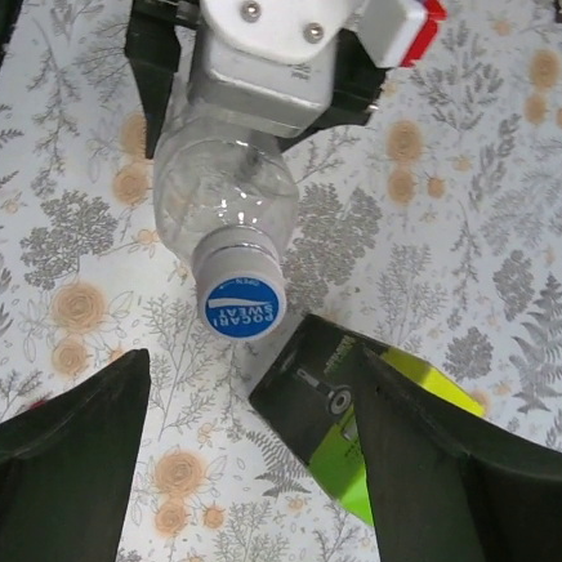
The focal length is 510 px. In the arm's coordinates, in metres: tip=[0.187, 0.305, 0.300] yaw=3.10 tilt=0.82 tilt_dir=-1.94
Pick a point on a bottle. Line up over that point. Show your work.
Bottle: pixel (223, 184)
Going straight down, the gripper lands at: (226, 334)
Gap right in the image ≈ 0.006 m
Gap up in the image ≈ 0.051 m
Image right, in the arm's axes = (cos(yaw), sin(yaw)) = (cos(3.10), sin(3.10)) = (-0.999, 0.042)
Image up, in the arm's axes = (-sin(yaw), cos(yaw)) = (-0.042, -0.999)
Move = gap right × image right + gap up × image up = 0.006 × (-0.999, 0.042) + 0.051 × (-0.042, -0.999) = (-0.008, -0.051) m
Target = tip + move = (0.187, 0.305) + (-0.008, -0.051) = (0.179, 0.254) m
Length of the move = √((-0.008)² + (-0.051)²) = 0.052 m
Lined up before moving (within 0.02 m)? 0.052 ≥ 0.02, so no
